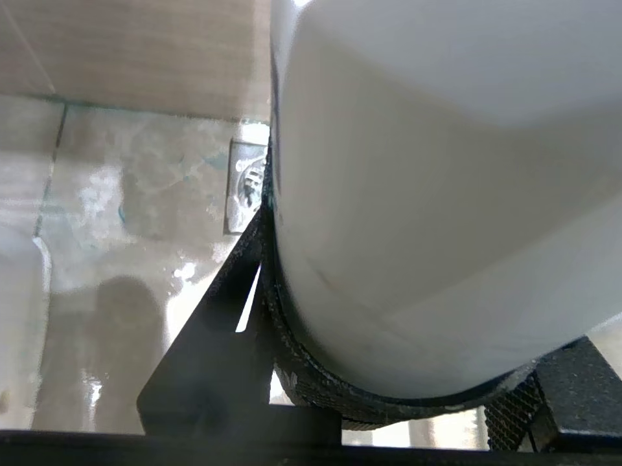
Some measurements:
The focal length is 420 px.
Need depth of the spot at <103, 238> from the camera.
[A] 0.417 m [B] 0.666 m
A
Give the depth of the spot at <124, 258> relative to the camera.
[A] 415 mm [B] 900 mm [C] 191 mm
A
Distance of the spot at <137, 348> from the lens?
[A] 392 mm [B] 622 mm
A
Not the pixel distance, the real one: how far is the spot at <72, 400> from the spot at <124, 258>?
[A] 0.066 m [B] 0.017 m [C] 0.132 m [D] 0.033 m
C
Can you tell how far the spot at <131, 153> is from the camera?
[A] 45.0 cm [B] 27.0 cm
A
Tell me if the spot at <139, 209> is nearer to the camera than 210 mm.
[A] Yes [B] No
B
